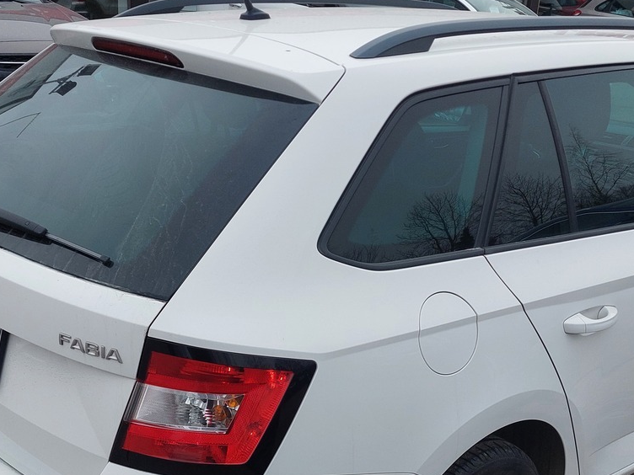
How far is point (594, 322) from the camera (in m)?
1.952
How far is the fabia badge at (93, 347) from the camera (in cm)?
143.6
